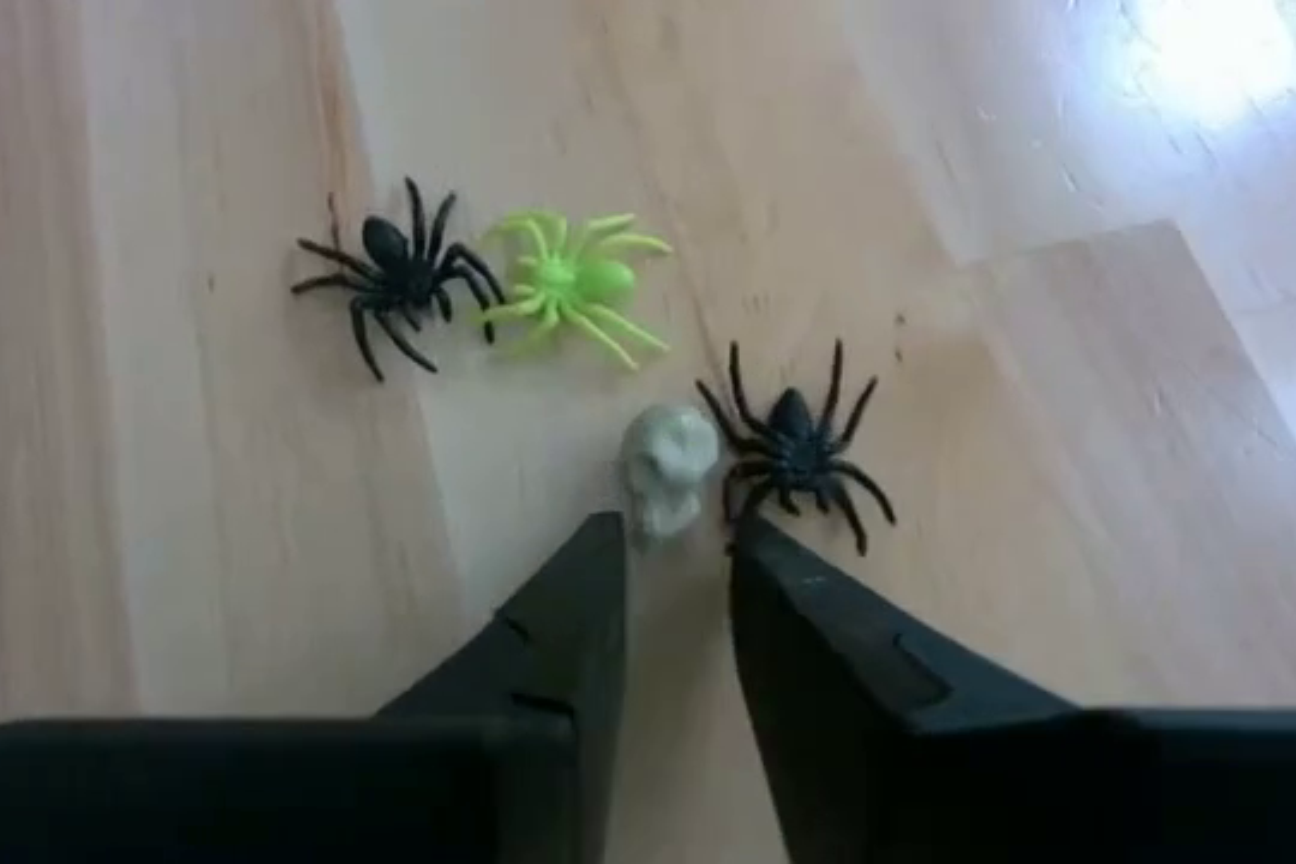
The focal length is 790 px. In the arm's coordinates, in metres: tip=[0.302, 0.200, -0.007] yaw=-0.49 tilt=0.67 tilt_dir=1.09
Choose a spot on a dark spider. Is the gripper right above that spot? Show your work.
Dark spider: at (793, 452)
Where the gripper would land: (695, 567)
Offset right in the image: about 0.016 m
Offset up in the image: about 0.017 m
Image right, in the arm's axes = (cos(yaw), sin(yaw)) = (cos(-0.49), sin(-0.49)) = (0.882, -0.471)
Image up, in the arm's axes = (-sin(yaw), cos(yaw)) = (0.471, 0.882)
Move = offset right * image right + offset up * image up = 0.016 * (0.882, -0.471) + 0.017 * (0.471, 0.882) = (0.022, 0.007) m
Goal = tip + move = (0.302, 0.200) + (0.022, 0.007) = (0.324, 0.207) m
Length of the move = sqrt(0.022^2 + 0.007^2) = 0.023 m
Lined up (within 0.02 m)? 0.023 >= 0.02, so no
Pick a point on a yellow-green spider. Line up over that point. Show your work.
Yellow-green spider: at (567, 277)
Where the gripper would land: (695, 567)
Offset right in the image: about -0.018 m
Offset up in the image: about 0.045 m
Image right, in the arm's axes = (cos(yaw), sin(yaw)) = (cos(-0.49), sin(-0.49)) = (0.882, -0.471)
Image up, in the arm's axes = (-sin(yaw), cos(yaw)) = (0.471, 0.882)
Move = offset right * image right + offset up * image up = -0.018 * (0.882, -0.471) + 0.045 * (0.471, 0.882) = (0.005, 0.048) m
Goal = tip + move = (0.302, 0.200) + (0.005, 0.048) = (0.307, 0.248) m
Length of the move = sqrt(0.005^2 + 0.048^2) = 0.048 m
Lined up before moving (within 0.02 m)? 0.048 >= 0.02, so no
